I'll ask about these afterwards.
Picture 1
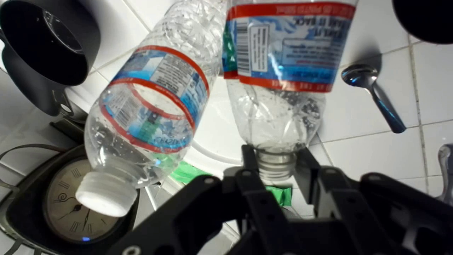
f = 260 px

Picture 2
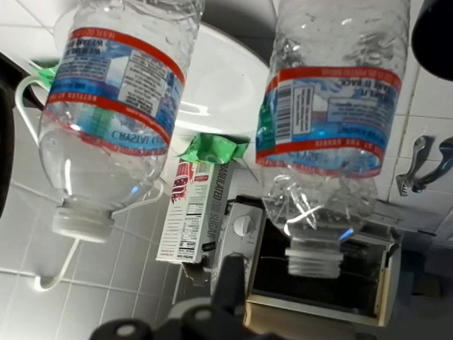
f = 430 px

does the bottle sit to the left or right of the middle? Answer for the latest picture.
right
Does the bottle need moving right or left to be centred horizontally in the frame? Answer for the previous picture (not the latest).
right
